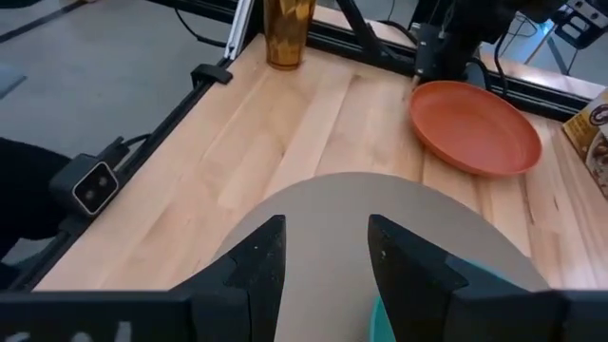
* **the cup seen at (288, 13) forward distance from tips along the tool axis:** 16.2 inches
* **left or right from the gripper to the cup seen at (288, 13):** left
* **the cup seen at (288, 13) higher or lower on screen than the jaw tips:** higher
